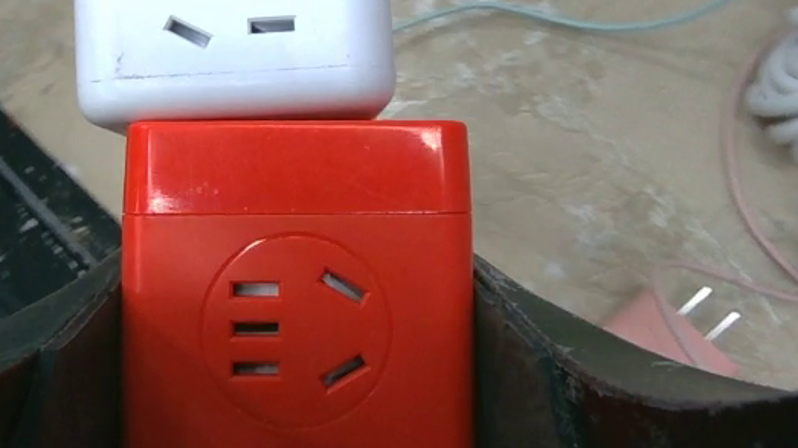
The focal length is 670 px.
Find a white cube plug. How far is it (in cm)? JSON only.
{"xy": [232, 11], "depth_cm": 11.3}
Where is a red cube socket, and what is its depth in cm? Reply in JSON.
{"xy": [299, 220], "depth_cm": 10.7}
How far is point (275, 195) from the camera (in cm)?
10.8
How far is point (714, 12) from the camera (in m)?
0.278
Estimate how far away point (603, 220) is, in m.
0.284
